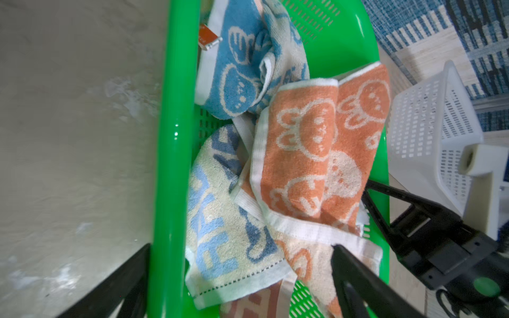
(1) Is the green basket at (x=333, y=24) most distant from the right or left edge of the photo?
Options: left | right
Solution: left
(2) Would panning the wrist camera slightly left bring the green basket at (x=333, y=24) nearer the image centre?
Options: yes | no
Solution: no
